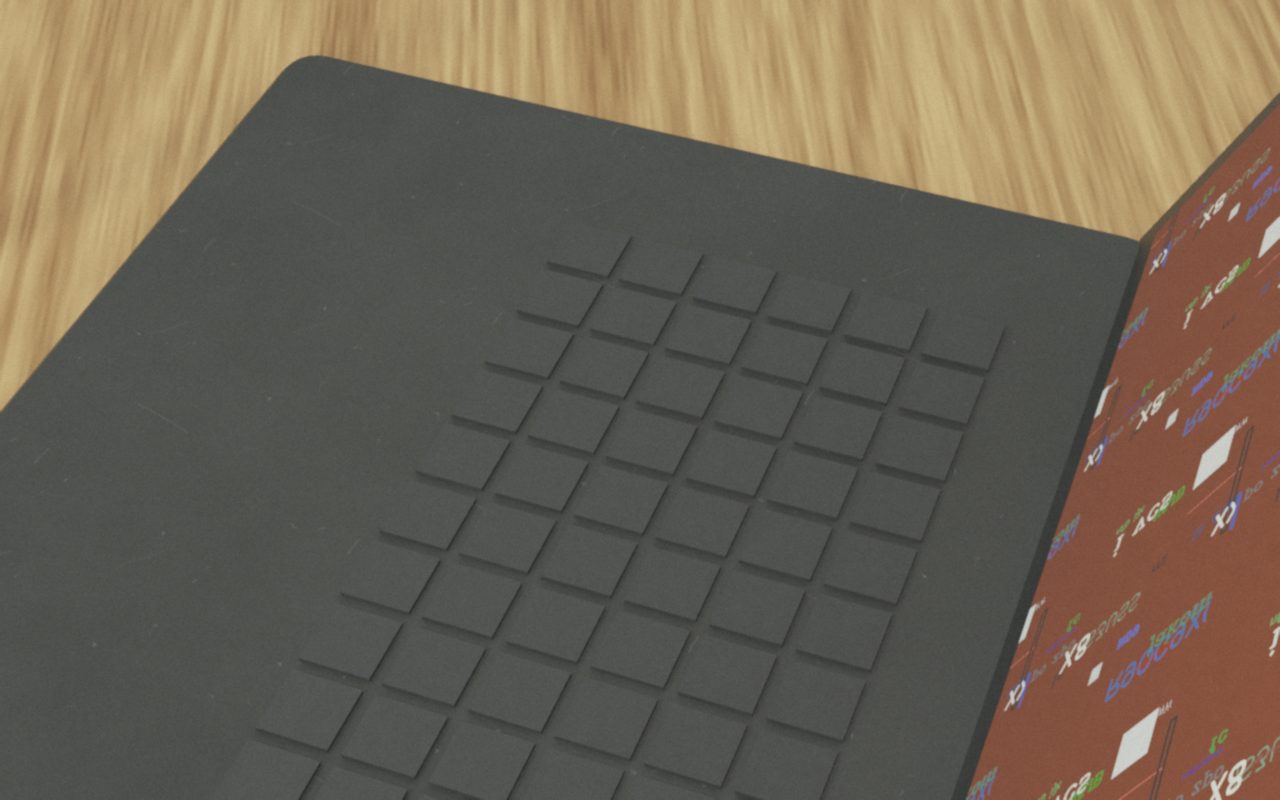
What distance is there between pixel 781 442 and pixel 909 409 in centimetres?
3.1

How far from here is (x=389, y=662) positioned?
18.25 inches

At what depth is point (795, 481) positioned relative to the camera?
1.633 ft

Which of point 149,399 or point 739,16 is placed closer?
point 149,399

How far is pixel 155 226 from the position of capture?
56.4cm

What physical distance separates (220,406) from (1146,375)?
8.19 inches

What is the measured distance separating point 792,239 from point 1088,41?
134 mm

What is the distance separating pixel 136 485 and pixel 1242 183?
25.4 centimetres

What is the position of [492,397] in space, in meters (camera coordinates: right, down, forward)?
(-0.034, -0.001, 0.518)

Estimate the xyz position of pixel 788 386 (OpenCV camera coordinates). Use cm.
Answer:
(3.4, -0.3, 52.1)

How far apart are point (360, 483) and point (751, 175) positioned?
0.463 ft

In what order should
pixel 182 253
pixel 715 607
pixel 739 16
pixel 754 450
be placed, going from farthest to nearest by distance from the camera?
pixel 739 16, pixel 182 253, pixel 754 450, pixel 715 607

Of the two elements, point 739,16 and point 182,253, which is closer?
point 182,253

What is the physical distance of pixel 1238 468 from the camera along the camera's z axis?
393 millimetres

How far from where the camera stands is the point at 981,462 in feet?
1.650

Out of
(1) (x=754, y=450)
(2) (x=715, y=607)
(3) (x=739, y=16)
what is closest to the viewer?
(2) (x=715, y=607)

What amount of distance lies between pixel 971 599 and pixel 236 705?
6.06 inches

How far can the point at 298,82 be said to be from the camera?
0.607 meters

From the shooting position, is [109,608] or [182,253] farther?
[182,253]

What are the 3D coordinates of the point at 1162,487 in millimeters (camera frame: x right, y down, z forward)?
(99, 17, 427)

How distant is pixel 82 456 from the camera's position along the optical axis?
507mm

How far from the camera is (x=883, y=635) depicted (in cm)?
46.6

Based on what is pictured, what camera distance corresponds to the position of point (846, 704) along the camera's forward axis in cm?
45.3
